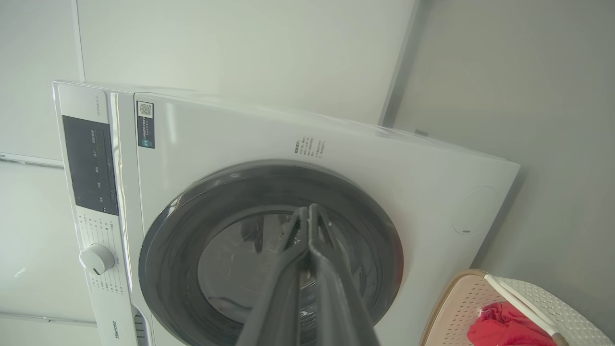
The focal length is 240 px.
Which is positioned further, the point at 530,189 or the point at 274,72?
the point at 274,72

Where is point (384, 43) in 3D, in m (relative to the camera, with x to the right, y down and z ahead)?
(0.281, -0.539, 0.854)

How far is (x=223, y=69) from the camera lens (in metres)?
0.810

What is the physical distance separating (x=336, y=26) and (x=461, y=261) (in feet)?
2.670

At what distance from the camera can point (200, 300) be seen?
1.419ft

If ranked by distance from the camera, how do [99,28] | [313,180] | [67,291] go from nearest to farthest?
[313,180] → [99,28] → [67,291]

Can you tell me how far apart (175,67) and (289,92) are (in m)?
0.391

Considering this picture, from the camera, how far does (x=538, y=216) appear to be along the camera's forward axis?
1.397 feet

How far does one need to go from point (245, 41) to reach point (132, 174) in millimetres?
631

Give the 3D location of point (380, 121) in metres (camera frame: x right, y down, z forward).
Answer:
(0.305, -0.287, 0.979)

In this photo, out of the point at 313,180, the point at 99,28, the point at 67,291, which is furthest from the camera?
the point at 67,291

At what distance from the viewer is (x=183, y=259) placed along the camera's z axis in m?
0.392

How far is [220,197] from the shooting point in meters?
0.354

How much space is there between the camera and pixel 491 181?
43.9 cm

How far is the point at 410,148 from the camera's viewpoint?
0.396 meters

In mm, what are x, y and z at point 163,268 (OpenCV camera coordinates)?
(-230, 124, 375)

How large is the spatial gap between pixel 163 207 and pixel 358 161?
0.333 meters

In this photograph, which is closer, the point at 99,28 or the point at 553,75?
the point at 553,75

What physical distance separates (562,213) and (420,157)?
0.866 ft

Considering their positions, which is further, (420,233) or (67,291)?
(67,291)

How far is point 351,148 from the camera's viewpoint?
1.264 feet

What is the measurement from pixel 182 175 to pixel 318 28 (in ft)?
2.371

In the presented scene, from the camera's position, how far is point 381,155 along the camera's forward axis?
0.395 meters
